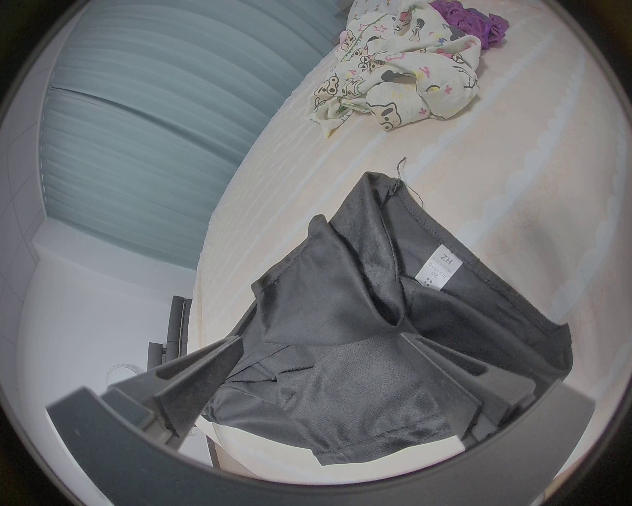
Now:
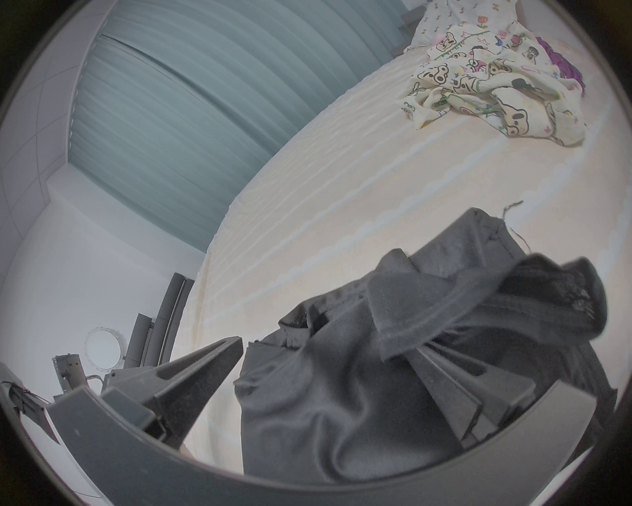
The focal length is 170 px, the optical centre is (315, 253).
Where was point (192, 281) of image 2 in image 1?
[190, 300]
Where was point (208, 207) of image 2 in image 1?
[191, 227]
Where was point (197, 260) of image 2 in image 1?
[192, 279]
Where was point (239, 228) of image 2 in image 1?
[219, 244]
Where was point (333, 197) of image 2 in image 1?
[272, 212]
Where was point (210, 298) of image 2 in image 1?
[206, 310]
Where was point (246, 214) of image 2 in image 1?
[222, 231]
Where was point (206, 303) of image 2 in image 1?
[204, 315]
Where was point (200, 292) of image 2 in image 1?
[198, 307]
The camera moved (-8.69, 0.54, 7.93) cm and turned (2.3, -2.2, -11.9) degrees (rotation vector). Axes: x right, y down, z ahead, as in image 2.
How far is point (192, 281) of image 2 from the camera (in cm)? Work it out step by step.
In image 1: (190, 300)
Lens distortion: too large to triangulate
Depth by eye ≈ 188.4 cm
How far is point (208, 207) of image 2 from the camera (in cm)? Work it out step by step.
In image 1: (191, 227)
Lens distortion: too large to triangulate
Depth by eye ≈ 166.1 cm
